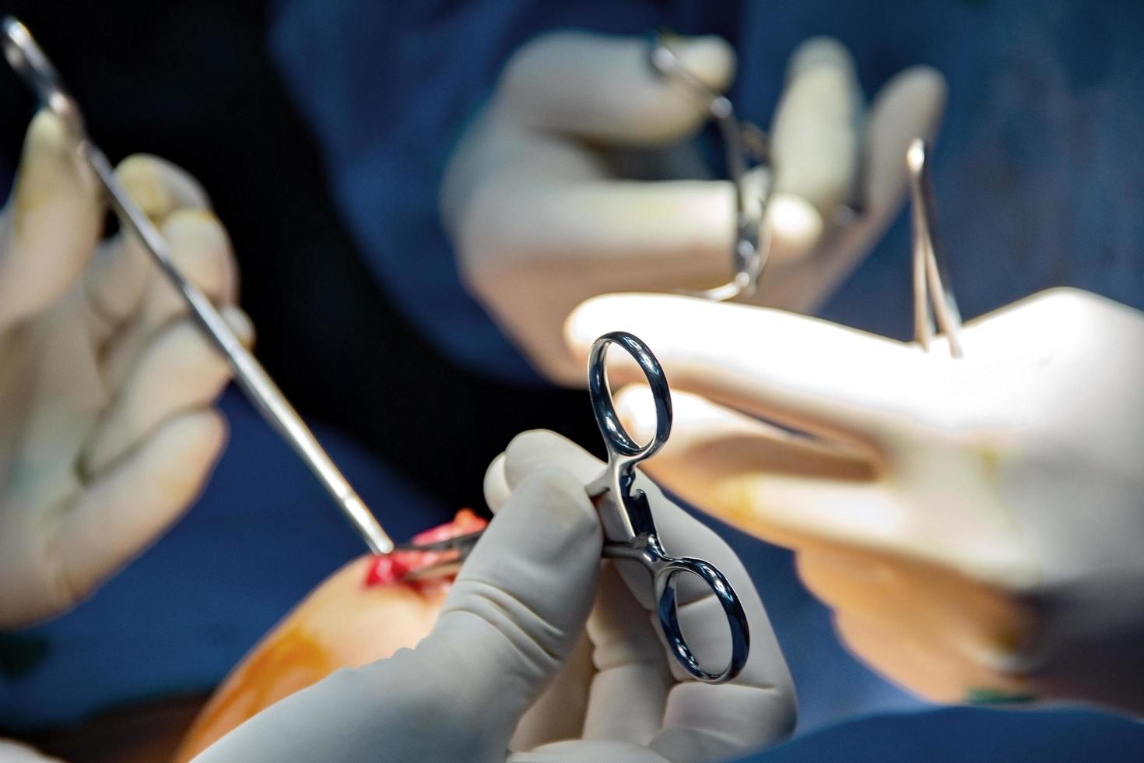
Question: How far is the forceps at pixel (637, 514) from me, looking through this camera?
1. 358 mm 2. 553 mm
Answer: 1.

